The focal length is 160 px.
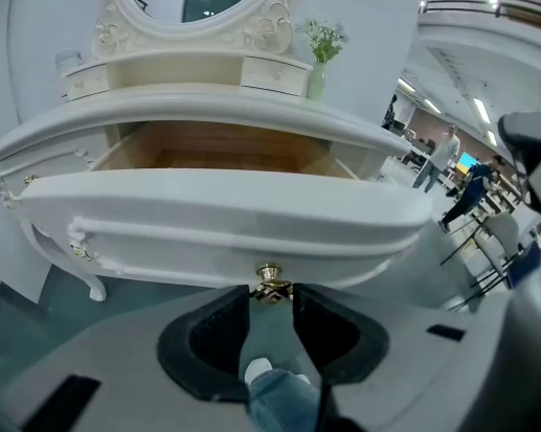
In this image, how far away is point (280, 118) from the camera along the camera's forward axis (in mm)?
147

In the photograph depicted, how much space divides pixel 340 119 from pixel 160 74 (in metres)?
0.515

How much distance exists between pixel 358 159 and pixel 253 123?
0.199m

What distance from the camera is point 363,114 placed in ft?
1.889

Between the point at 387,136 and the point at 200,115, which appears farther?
the point at 387,136

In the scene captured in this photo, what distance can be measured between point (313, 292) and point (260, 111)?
0.163 m

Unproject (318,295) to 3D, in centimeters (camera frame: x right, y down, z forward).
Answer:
(2.6, 4.3, 7.9)

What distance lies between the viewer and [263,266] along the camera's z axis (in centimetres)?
10.6

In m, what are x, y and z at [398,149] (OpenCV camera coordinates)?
(0.214, -0.109, 0.207)

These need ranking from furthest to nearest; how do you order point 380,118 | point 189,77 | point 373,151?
point 380,118
point 189,77
point 373,151

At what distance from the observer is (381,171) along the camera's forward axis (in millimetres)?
270

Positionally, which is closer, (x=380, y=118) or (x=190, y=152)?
(x=190, y=152)

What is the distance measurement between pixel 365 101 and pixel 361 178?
0.555m

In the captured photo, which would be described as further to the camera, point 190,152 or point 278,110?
point 190,152

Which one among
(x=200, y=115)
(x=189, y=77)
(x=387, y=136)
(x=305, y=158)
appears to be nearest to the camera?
(x=200, y=115)

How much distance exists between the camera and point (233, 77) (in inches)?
13.19

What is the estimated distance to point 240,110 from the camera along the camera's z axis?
0.448ft

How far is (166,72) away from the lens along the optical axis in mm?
294

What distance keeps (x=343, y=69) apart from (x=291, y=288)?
73.6cm

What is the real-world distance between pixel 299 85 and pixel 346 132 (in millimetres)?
319

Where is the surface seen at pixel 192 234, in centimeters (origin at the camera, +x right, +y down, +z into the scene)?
(-4.6, 1.2, 8.7)

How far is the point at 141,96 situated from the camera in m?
0.109

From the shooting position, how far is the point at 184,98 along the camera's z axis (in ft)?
0.396
